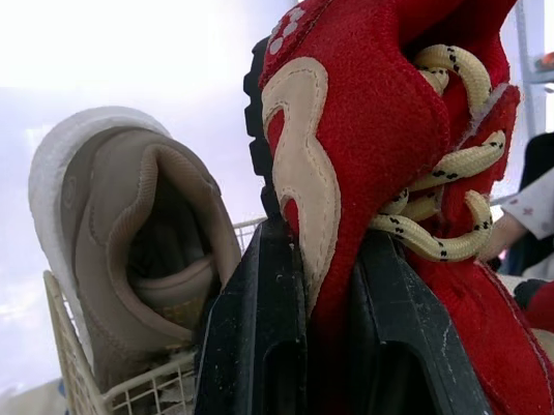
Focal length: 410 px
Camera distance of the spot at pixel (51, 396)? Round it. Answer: approximately 20 in
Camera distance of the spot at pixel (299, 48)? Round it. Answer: approximately 3 in
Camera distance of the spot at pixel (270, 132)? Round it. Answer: approximately 3 in
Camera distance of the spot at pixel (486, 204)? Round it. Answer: approximately 3 in
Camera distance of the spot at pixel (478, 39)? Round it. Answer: approximately 3 in
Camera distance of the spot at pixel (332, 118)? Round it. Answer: approximately 3 in
